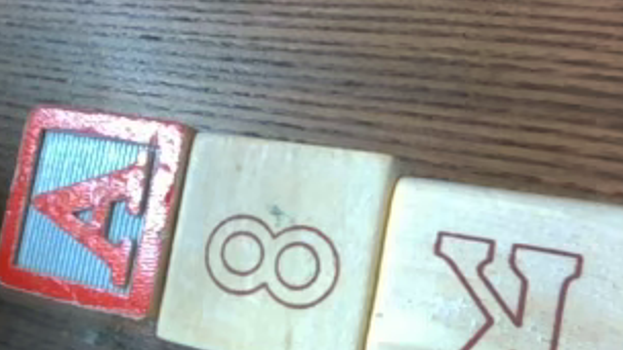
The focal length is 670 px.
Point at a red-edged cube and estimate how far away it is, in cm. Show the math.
Position in the image: (101, 160)
Opposite edges: (72, 301), (111, 114)
Size in the image = √((111 − 72)² + (301 − 114)²) = 191 px
True size ≈ 2.9 cm
Depth = focal length × true size ÷ size in the image = 670 × 2.9 ÷ 191 = 10.2 cm
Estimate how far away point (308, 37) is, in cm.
12.2
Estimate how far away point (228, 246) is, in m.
0.091
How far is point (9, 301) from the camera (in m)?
0.141
